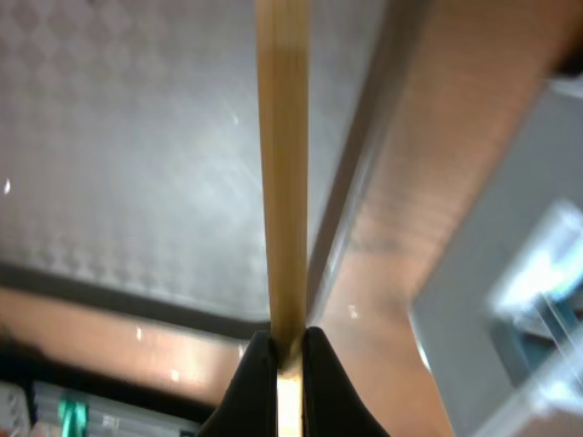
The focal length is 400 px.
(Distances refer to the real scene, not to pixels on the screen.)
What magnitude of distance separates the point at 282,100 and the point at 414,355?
0.258 metres

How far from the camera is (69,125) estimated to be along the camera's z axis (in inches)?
8.38

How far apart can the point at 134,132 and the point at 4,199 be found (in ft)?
0.347

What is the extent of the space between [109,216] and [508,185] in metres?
0.222

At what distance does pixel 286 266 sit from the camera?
7.7 centimetres

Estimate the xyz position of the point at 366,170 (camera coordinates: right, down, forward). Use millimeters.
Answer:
(39, -25, 208)

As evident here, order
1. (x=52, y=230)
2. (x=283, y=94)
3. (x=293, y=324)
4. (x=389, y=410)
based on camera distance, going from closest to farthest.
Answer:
(x=283, y=94) < (x=293, y=324) < (x=52, y=230) < (x=389, y=410)

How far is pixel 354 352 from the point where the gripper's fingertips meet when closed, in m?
0.200

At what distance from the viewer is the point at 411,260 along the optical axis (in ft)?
0.771

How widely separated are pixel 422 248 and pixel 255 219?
99mm

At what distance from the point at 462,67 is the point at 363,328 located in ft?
0.563

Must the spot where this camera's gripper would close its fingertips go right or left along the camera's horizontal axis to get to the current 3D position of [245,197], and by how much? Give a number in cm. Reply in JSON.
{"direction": "left", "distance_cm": 2.6}

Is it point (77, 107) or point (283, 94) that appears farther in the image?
point (77, 107)

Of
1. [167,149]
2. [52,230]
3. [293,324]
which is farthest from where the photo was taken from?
[52,230]

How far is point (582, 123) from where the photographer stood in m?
0.148

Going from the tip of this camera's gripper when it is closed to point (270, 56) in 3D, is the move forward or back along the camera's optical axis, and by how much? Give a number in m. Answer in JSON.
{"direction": "back", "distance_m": 0.037}

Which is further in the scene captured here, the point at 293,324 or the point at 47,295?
the point at 47,295

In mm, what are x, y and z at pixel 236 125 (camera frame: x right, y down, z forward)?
(-28, -48, 202)

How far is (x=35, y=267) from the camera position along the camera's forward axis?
0.893 ft

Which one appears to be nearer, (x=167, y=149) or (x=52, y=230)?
(x=167, y=149)

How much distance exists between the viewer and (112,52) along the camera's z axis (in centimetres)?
19.0

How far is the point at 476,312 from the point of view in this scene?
0.588ft

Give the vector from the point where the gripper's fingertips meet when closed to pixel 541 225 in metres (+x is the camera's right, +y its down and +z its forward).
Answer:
(0.098, -0.032, 0.058)

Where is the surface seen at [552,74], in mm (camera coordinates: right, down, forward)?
(117, -64, 174)

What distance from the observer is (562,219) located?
0.143 meters

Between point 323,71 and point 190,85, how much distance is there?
0.217 feet

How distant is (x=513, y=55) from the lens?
0.172 m
